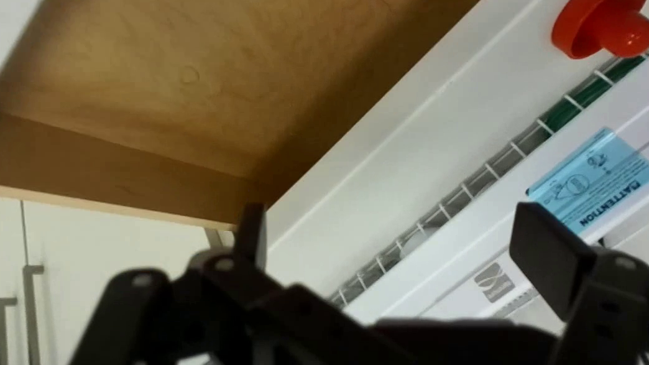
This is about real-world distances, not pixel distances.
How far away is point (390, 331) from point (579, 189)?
420 mm

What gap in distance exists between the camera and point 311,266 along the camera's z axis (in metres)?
0.531

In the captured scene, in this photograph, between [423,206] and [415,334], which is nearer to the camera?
[415,334]

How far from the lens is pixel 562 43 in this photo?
1.254 ft

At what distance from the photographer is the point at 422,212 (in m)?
0.553

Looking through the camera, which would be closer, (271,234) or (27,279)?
(271,234)

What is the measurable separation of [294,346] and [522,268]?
102 millimetres

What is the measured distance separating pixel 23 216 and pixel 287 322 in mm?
1100

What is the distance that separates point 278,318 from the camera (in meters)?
0.089

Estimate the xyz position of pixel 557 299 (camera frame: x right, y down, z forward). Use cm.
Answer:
(6.7, 3.4, 13.7)

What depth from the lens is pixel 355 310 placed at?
0.570 metres

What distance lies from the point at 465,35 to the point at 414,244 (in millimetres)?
270

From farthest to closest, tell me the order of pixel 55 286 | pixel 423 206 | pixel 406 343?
pixel 55 286, pixel 423 206, pixel 406 343

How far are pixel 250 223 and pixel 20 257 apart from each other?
1009mm

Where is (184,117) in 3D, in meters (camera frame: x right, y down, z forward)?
(-0.136, -0.063, 0.437)

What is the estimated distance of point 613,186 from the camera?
0.430 m

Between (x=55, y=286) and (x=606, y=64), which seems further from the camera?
(x=55, y=286)

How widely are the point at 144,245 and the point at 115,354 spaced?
609 mm

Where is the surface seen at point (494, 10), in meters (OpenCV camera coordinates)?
(0.135, -0.137, 0.367)

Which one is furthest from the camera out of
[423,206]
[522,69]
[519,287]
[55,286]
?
[55,286]

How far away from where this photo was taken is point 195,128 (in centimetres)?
45.2

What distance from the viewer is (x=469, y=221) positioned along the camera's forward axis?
502 millimetres

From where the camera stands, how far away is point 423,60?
396 millimetres
